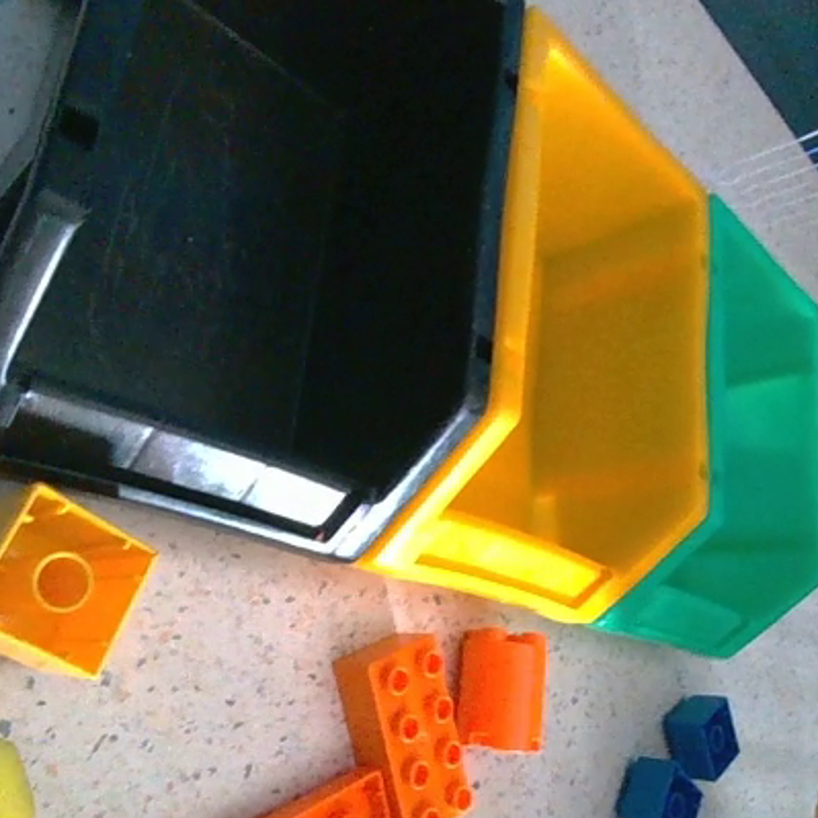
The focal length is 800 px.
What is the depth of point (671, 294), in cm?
32.9
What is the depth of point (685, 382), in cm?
31.5
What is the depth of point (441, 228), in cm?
24.0
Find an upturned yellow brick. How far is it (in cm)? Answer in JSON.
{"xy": [37, 581], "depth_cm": 17.1}
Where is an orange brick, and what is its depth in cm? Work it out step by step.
Location: (406, 732)
Endpoints: (356, 753), (455, 728)
Size in pixels = sqrt((455 - 356)^2 + (753 - 728)^2) = 102 px
Real size: about 3.5 cm
Depth = focal length * real size / size in pixels = 800 * 3.5 / 102 = 27.5 cm
